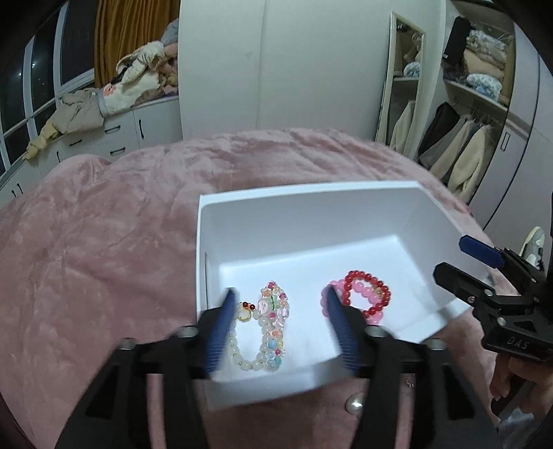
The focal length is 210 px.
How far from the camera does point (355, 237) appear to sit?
0.284 metres

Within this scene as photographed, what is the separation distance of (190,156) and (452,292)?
495 millimetres

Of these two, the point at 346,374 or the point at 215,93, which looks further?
the point at 215,93

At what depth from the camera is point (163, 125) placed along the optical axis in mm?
1063

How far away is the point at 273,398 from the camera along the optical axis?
8.9cm

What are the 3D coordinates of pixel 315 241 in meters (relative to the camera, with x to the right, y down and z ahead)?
(0.046, 0.004, 0.267)

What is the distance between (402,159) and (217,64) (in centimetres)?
86.3

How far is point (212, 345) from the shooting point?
0.073 m

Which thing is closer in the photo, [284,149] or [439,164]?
[284,149]

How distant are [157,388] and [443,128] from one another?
2057 mm

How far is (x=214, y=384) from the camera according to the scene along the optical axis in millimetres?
91

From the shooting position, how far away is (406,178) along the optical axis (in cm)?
41.3

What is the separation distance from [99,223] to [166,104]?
1.133 metres

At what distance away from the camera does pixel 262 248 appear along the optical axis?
0.835ft

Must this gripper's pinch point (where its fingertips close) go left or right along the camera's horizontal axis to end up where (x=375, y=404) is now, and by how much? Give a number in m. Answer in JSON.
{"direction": "right", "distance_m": 0.027}

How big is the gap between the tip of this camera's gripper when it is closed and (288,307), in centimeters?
10.7

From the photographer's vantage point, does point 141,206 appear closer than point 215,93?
Yes

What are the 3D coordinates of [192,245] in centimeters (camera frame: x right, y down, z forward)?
(-11.3, 0.9, 26.4)

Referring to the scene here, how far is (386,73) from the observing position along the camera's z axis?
0.915 m

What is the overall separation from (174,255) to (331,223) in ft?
0.666

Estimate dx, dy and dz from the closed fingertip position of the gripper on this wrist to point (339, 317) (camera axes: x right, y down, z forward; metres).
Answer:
(0.029, 0.003, -0.037)

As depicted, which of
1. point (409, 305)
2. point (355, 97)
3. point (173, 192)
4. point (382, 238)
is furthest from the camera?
point (355, 97)

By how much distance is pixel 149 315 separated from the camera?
0.625 feet

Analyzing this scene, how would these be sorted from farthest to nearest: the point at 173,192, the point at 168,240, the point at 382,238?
1. the point at 173,192
2. the point at 382,238
3. the point at 168,240

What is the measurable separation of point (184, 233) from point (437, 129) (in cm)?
192.5

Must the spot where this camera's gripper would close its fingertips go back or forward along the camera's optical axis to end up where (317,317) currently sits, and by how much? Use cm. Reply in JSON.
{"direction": "forward", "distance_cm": 9.2}

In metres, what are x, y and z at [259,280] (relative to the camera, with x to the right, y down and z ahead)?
(-0.023, 0.051, 0.250)
